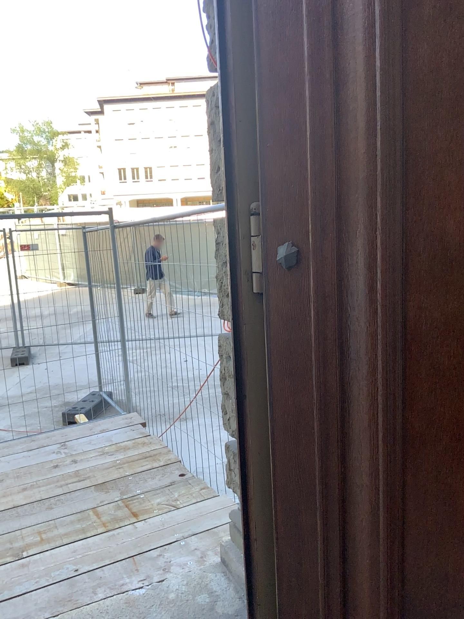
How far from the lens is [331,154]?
3.70ft

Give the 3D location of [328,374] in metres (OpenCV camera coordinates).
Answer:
(0.23, 0.17, 1.21)

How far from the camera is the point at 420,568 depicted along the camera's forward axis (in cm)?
113

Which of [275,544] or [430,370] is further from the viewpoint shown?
[275,544]

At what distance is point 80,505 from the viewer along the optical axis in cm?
302

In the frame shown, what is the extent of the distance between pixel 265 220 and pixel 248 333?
30 centimetres

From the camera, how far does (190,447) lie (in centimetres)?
440

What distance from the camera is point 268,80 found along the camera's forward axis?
1195 mm

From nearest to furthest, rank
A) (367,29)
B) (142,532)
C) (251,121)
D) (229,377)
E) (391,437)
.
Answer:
1. (367,29)
2. (391,437)
3. (251,121)
4. (229,377)
5. (142,532)

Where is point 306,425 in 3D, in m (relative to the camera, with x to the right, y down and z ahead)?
(0.19, 0.30, 1.26)

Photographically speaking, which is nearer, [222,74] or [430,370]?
[430,370]

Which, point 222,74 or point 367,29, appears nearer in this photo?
point 367,29

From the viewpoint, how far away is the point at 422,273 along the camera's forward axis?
3.40 feet

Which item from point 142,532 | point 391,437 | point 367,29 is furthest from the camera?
point 142,532

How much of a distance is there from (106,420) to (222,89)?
3.61 metres

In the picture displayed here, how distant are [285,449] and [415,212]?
0.68 meters

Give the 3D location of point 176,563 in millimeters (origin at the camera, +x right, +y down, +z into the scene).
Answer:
(-257, 1230, 2432)

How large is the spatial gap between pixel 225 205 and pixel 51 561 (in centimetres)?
208

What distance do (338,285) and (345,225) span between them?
0.14 m

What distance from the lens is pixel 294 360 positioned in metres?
1.26

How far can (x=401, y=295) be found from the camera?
1.07 m

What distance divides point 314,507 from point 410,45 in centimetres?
105

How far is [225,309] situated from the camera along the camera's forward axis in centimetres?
141
